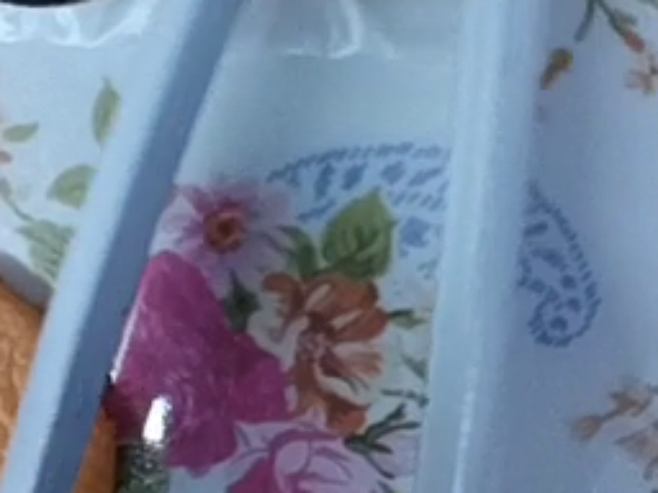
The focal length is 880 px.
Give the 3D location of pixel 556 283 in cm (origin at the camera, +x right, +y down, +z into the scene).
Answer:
(2.6, 0.4, 9.8)

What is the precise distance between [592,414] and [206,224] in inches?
1.98

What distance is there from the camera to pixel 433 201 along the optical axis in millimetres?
96

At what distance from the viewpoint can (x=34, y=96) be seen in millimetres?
97

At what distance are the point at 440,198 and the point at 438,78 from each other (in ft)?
0.04

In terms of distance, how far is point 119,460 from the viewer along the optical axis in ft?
0.34

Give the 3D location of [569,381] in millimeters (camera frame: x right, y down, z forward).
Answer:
(28, 16, 100)

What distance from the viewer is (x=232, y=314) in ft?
0.33

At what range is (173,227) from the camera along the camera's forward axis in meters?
0.10

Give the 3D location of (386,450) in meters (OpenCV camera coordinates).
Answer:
(0.007, 0.024, 0.102)

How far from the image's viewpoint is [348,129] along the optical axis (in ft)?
0.31

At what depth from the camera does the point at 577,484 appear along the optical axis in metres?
0.10

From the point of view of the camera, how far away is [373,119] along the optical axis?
9.5 centimetres

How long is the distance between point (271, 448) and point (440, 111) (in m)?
0.04

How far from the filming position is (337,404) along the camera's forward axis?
0.334 feet
